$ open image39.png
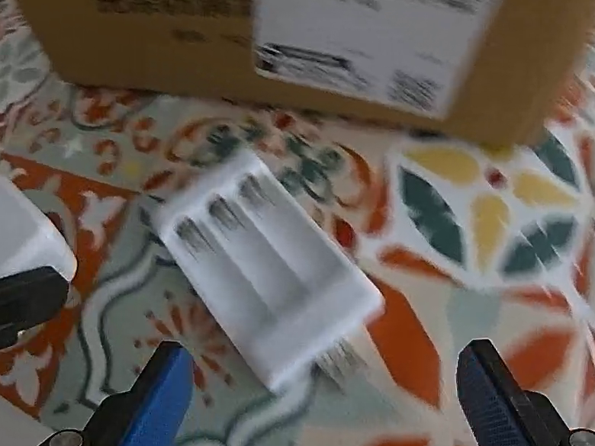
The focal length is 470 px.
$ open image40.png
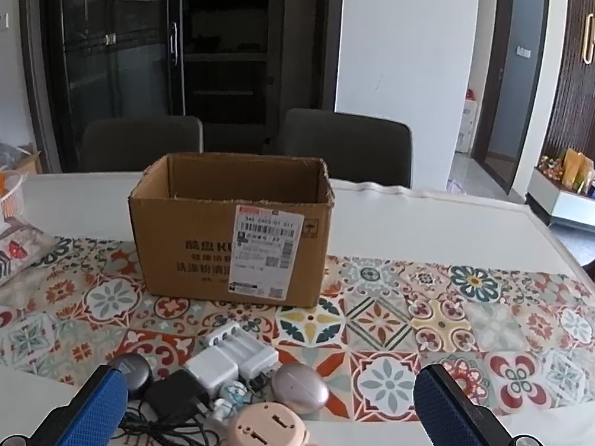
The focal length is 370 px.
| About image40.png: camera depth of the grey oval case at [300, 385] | 14 inches |
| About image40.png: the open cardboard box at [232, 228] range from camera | 16 inches |
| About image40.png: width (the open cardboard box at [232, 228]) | 9 inches |
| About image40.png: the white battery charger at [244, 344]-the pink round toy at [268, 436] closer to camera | the pink round toy |
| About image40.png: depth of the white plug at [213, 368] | 14 inches |
